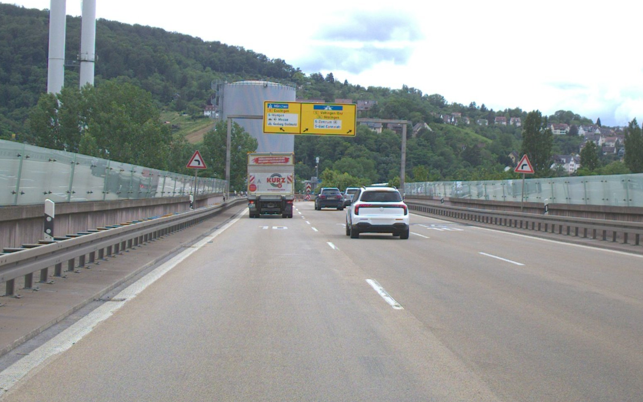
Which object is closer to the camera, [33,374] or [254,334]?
[33,374]

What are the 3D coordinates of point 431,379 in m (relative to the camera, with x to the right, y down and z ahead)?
(0.90, 1.46, 11.74)

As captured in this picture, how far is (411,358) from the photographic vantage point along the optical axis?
1324 cm

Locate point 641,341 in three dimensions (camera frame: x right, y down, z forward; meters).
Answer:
(3.37, 1.47, 15.11)

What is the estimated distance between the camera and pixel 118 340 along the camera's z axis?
14.4m

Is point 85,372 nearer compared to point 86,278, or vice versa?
point 85,372

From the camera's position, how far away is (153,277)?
2464 centimetres

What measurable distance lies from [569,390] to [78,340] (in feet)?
18.0

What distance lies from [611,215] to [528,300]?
95.2ft

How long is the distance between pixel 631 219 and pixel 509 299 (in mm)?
26284

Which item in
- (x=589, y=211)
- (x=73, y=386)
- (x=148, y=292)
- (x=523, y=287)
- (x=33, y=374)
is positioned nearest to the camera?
(x=73, y=386)

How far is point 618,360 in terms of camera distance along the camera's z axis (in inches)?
522

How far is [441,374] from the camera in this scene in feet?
39.6

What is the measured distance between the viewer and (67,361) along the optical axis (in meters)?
12.6

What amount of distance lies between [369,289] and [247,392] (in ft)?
38.6

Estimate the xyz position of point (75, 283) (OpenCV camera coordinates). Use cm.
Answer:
(-369, 122, 2136)

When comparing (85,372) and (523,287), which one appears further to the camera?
(523,287)

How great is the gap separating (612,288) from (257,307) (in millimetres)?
7286

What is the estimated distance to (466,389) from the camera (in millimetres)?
11100

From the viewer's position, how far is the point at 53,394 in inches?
416

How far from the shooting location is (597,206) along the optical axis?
51.0 metres

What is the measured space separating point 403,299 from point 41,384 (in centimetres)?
967

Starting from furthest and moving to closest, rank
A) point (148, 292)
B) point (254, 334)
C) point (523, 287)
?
1. point (523, 287)
2. point (148, 292)
3. point (254, 334)
